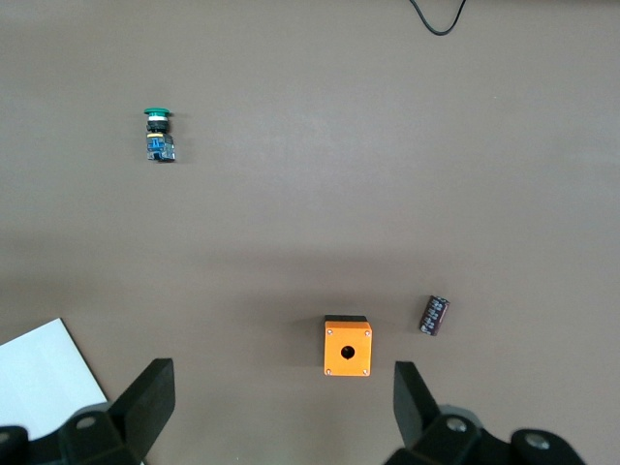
Could you estimate how far point (353, 381) is from the camera, in meters? Tell me briefly. The camera is 0.657 meters from point (353, 381).
Quick one: depth of point (266, 404), in meters? Tell me briefly. Close to 0.662 meters.
Point (76, 448) or point (172, 152): which one is nearer the camera? Tell me briefly. point (76, 448)
Estimate the distance that separates point (353, 381) and point (328, 166). (in meters) Tell me briefly. Estimated: 0.375 meters.
how far away is point (328, 166) from the camera in this shot
(in meters) Tell me briefly. 0.614 meters from the camera.
